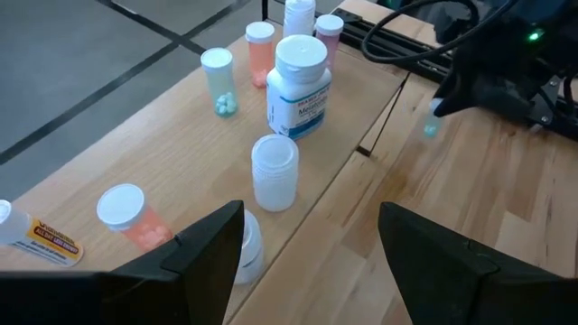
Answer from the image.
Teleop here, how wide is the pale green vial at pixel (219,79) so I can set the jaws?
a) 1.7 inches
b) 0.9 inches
b

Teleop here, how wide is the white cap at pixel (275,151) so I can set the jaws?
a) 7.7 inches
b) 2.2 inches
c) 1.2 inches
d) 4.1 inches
c

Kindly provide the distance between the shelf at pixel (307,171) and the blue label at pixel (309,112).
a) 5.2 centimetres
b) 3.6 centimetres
a

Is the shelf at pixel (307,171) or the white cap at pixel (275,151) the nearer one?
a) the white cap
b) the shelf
a

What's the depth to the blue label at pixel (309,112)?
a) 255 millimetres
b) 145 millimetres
a

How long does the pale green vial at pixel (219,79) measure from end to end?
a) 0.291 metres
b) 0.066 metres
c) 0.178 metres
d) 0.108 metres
b

